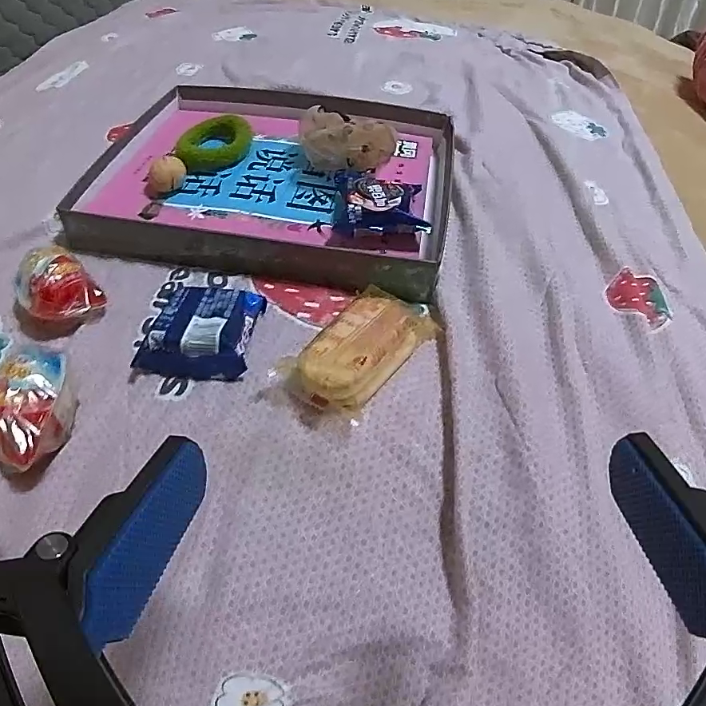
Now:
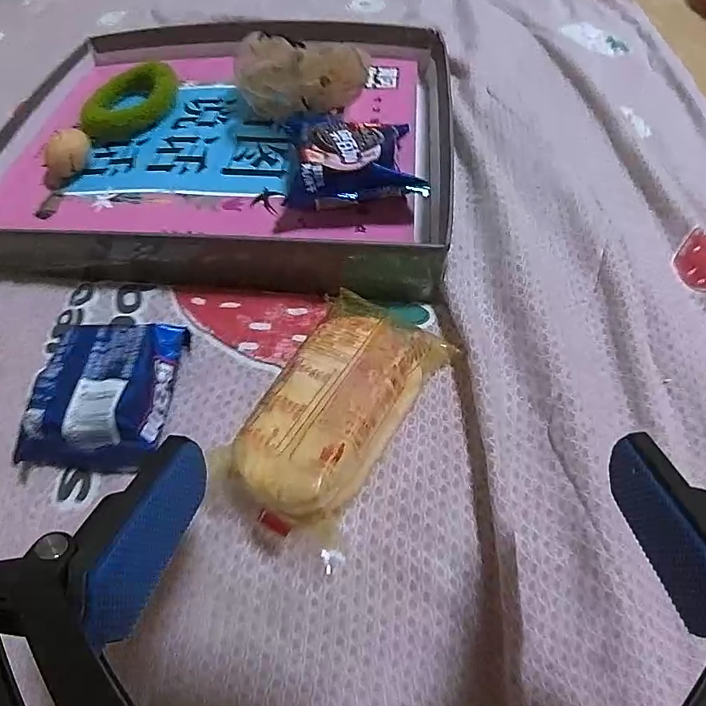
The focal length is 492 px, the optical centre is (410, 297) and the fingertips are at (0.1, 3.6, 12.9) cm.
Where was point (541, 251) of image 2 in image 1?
[505, 275]
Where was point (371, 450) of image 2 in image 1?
[381, 372]
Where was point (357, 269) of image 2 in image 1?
[379, 276]
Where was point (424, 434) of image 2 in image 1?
[414, 373]
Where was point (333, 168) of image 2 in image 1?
[368, 209]
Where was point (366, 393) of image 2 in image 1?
[381, 335]
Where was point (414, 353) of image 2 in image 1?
[412, 321]
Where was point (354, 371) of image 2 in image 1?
[375, 324]
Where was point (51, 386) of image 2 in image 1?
[170, 319]
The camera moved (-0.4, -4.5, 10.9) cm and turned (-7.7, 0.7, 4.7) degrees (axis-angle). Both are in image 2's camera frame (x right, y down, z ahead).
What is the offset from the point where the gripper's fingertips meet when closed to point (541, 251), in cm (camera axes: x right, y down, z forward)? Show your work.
In image 1: (505, 275)
Lens distortion: small
Without the rotation = (505, 275) rotated by (7.7, -0.7, -4.7) degrees = (495, 201)
Parallax in y = 201 − 251 = -50 px
Pixels from centre = 201 − 297 = -96 px
Depth = (focal length × move down − pixels from centre × move ahead) / parallax = (492 × (-4.5) − (-96) × 10.9) / (-50) = (-2214 − (-1046.4)) / (-50) = -1167.6 / (-50) = 23.4 cm
Right of the camera = (x − centre x) × depth / focal length = (541 − 410) × 23.4 / 492 = 6.2 cm
Down from the camera = (y − centre y) × depth / focal length = (251 − 297) × 23.4 / 492 = -2.2 cm
Offset = (right, down, depth) − fingertips = (6.2, -2.2, 23.4) − (0.1, 3.6, 12.9) = (6.1, -5.8, 10.5) cm
Between the fingers? no
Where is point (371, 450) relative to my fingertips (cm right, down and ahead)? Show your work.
In image 1: (381, 372)
Lens distortion: small
Without the rotation = (381, 372) rotated by (7.7, -0.7, -4.7) degrees = (379, 308)
Parallax in y = 308 − 450 = -142 px
Pixels from centre = 308 − 297 = 11 px
Depth = (focal length × move down − pixels from centre × move ahead) / parallax = (492 × (-4.5) − 11 × 10.9) / (-142) = (-2214 − 119.9) / (-142) = -2333.9 / (-142) = 16.4 cm
Right of the camera ≈ -1.3 cm
Down from the camera ≈ 5.3 cm
Offset = (right, down, depth) − fingertips = (-1.3, 5.3, 16.4) − (0.1, 3.6, 12.9) = (-1.4, 1.7, 3.5) cm
Between the fingers? no
